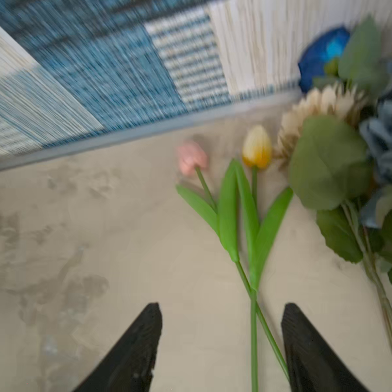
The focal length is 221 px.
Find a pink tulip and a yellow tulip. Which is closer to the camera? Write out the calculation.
Pink tulip: pixel (192, 159), depth ≈ 27.3 cm
Yellow tulip: pixel (256, 146), depth ≈ 22.9 cm
Comparison: 22.9 < 27.3
Closer to the camera: yellow tulip
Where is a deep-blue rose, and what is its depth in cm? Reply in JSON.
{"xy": [322, 53], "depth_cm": 23.2}
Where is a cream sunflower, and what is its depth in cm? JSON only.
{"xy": [319, 105], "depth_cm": 18.3}
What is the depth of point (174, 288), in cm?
23.8
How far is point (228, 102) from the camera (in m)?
0.33
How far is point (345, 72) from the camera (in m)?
0.22
